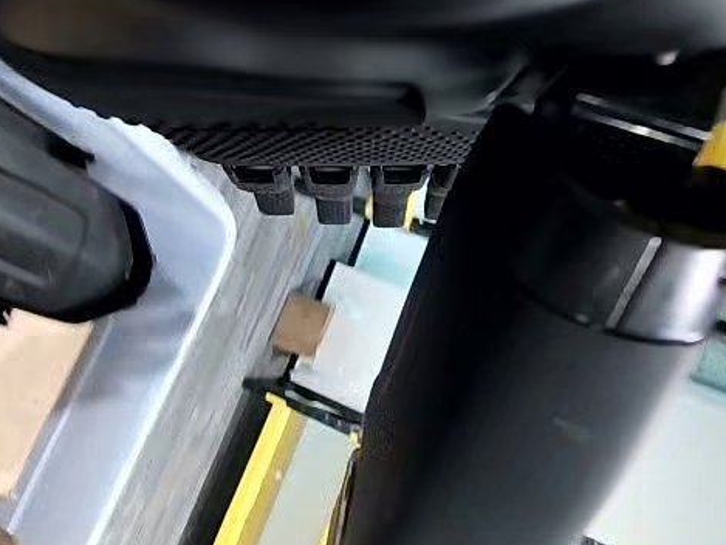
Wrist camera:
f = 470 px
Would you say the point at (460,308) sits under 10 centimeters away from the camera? yep
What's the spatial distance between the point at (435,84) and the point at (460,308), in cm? 3.0 centimeters
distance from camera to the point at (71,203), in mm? 370 millimeters
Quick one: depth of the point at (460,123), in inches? 2.9 inches
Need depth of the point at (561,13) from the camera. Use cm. 4.8 centimeters
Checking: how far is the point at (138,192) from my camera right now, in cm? 42.9 centimeters
